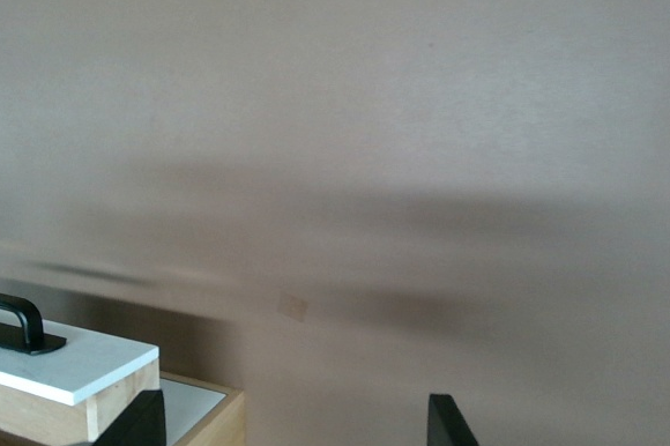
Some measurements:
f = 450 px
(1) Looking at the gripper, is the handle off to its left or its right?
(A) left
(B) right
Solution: (A)
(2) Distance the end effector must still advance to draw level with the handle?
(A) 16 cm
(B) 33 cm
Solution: (A)
